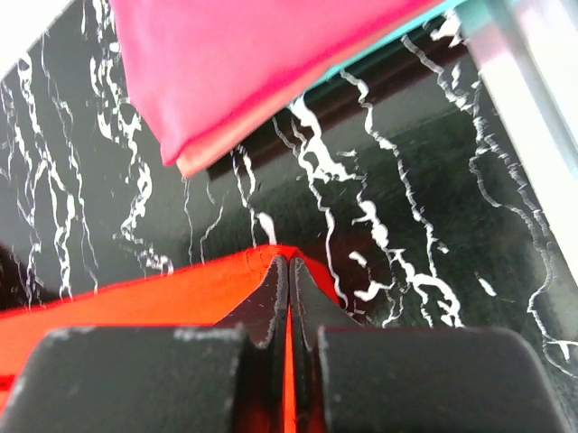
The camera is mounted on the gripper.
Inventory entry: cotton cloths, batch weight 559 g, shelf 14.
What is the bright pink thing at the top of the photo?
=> It looks like a piece of pink cloth, lying on the dark surface.
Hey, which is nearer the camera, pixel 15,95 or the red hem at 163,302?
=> The red hem at 163,302, it seems.
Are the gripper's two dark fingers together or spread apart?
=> Together
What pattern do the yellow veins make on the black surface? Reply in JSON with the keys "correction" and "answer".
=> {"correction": "The veins are white, not yellow.", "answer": "They make a marble-like pattern of irregular, jagged lines."}
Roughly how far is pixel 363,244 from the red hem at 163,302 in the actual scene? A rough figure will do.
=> I get 13 centimeters.
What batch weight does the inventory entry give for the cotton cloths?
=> The entry gives a batch weight of 559 g.
